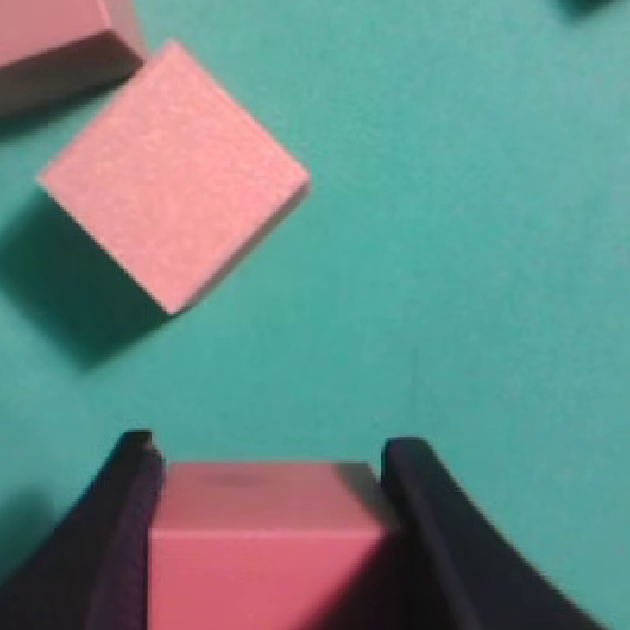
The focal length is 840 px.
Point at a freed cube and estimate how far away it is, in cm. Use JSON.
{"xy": [277, 554], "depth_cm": 9.8}
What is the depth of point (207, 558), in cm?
9.8
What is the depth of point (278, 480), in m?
0.119
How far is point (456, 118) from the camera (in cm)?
15.9
